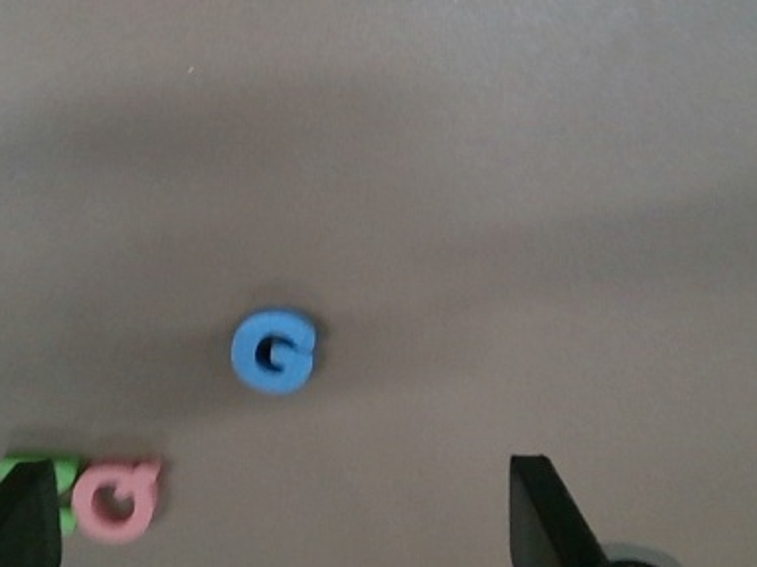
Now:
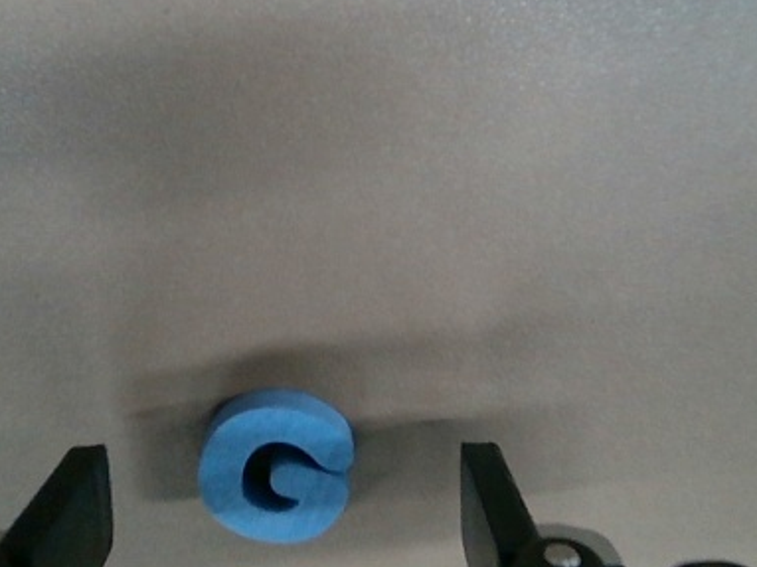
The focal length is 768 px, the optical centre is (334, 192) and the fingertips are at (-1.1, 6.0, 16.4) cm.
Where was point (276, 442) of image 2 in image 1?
[272, 335]
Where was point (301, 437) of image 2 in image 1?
[285, 332]
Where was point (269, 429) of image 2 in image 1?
[268, 328]
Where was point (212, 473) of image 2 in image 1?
[238, 353]
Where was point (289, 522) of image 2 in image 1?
[280, 379]
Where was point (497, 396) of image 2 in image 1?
[442, 308]
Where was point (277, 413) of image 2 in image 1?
[273, 319]
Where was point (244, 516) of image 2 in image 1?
[255, 377]
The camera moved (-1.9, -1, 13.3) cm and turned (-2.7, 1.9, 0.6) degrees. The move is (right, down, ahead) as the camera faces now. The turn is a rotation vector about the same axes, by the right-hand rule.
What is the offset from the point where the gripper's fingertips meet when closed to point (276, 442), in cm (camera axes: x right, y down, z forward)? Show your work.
Match in image 1: (272, 335)
Lens distortion: small
With the camera's turn undone = (272, 335) rotated by (2.7, -1.9, -0.6) degrees = (248, 299)
Disparity in y = 299 - 442 = -143 px
Pixels from centre = 299 - 192 = 107 px
Depth = (focal length × move down - pixels from centre × move ahead) / disparity = (768 × (-1) - 107 × 13.3) / (-143) = (-768 - 1423.1) / (-143) = -2191.1 / (-143) = 15.3 cm
Right of the camera = (x - centre x) × depth / focal length = (276 - 334) × 15.3 / 768 = -1.2 cm
Down from the camera = (y - centre y) × depth / focal length = (442 - 192) × 15.3 / 768 = 5.0 cm
Offset = (right, down, depth) - fingertips = (-1.2, 5.0, 15.3) - (-1.1, 6.0, 16.4) = (-0.1, -1.0, -1.1) cm
Between the fingers? maybe
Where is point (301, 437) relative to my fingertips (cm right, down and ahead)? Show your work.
Match in image 1: (285, 332)
Lens distortion: small
With the camera's turn undone = (285, 332) rotated by (2.7, -1.9, -0.6) degrees = (261, 296)
Disparity in y = 296 - 437 = -141 px
Pixels from centre = 296 - 192 = 104 px
Depth = (focal length × move down - pixels from centre × move ahead) / disparity = (768 × (-1) - 104 × 13.3) / (-141) = (-768 - 1383.2) / (-141) = -2151.2 / (-141) = 15.3 cm
Right of the camera = (x - centre x) × depth / focal length = (301 - 334) × 15.3 / 768 = -0.7 cm
Down from the camera = (y - centre y) × depth / focal length = (437 - 192) × 15.3 / 768 = 4.9 cm
Offset = (right, down, depth) - fingertips = (-0.7, 4.9, 15.3) - (-1.1, 6.0, 16.4) = (0.4, -1.1, -1.1) cm
Between the fingers? maybe
